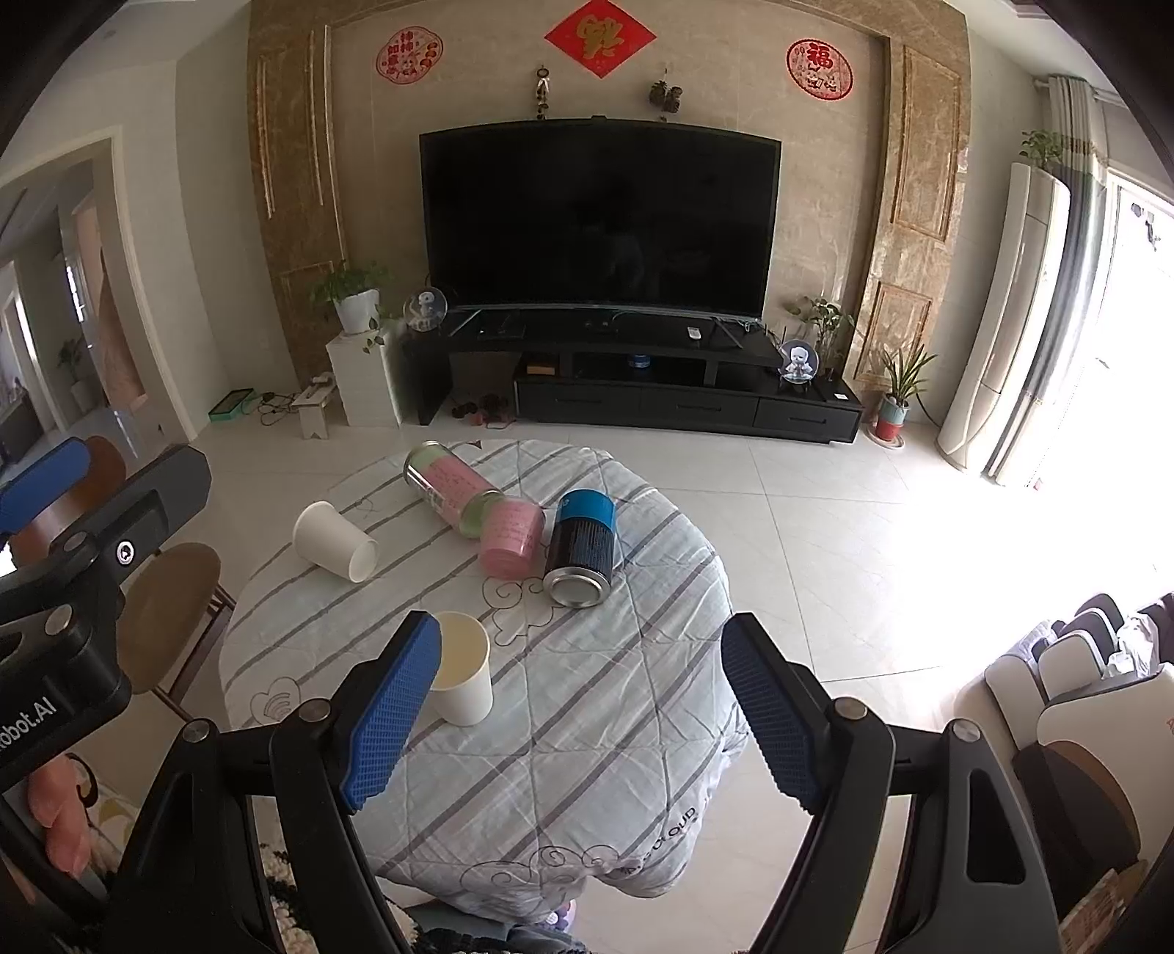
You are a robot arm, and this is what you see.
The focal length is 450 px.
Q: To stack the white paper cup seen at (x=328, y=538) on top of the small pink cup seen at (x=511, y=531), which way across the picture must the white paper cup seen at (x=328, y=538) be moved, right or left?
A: Right.
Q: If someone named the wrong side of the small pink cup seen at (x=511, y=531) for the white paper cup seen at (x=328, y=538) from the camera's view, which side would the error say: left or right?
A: Right.
